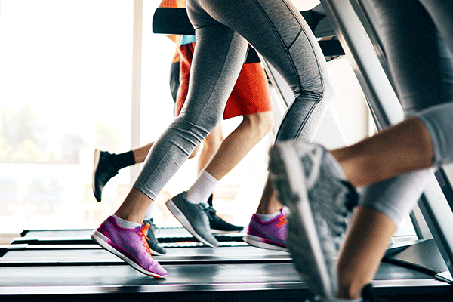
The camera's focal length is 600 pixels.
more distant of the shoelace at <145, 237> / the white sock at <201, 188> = the white sock
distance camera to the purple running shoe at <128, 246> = 1.6 m
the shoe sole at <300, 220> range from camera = 1.0 m
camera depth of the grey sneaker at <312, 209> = 1.0 m
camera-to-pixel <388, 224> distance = 1.1 m
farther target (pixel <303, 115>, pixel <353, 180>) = pixel <303, 115>
